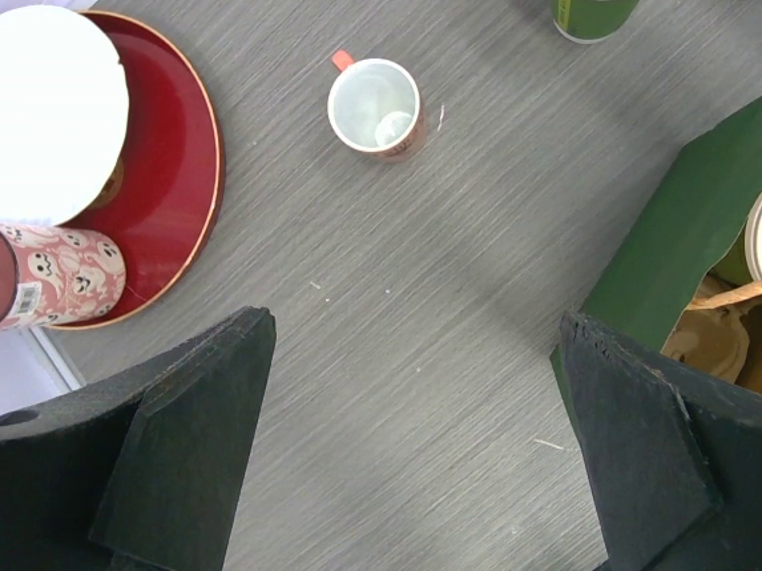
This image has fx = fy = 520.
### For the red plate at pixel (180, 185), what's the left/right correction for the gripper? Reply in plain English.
Compared with the fingertips, the red plate sits off to the side by 0.228 metres to the left.

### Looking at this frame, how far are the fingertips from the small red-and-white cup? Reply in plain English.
The Euclidean distance from the gripper fingertips to the small red-and-white cup is 0.323 metres.

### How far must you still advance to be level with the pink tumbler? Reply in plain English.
Along the tool axis, the pink tumbler sits beyond the tool tip by 0.171 metres.

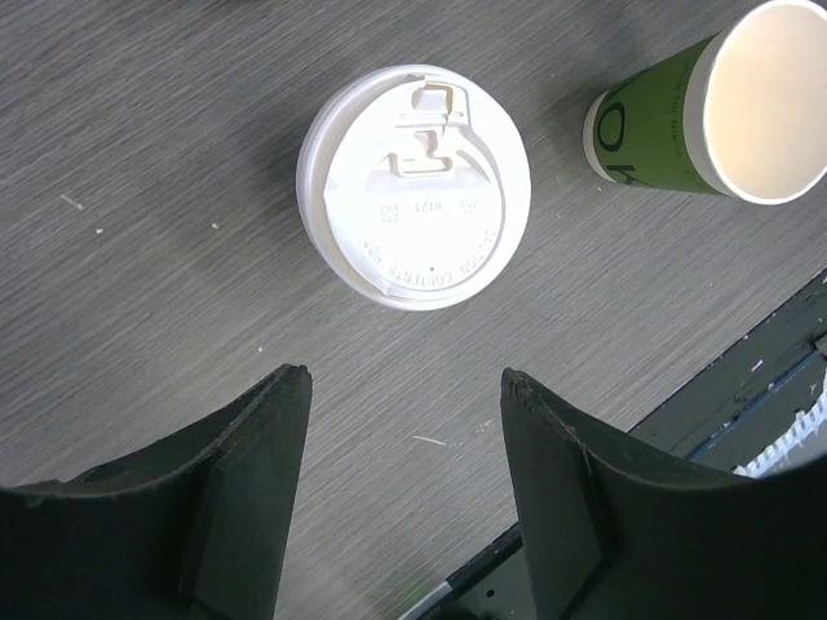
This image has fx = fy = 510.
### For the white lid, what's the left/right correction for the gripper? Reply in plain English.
Compared with the fingertips, the white lid sits off to the side by 0.004 metres to the right.

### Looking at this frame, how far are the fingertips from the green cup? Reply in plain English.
The Euclidean distance from the gripper fingertips to the green cup is 0.187 metres.

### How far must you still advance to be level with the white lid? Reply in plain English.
Along the tool axis, the white lid sits beyond the tool tip by 0.070 metres.

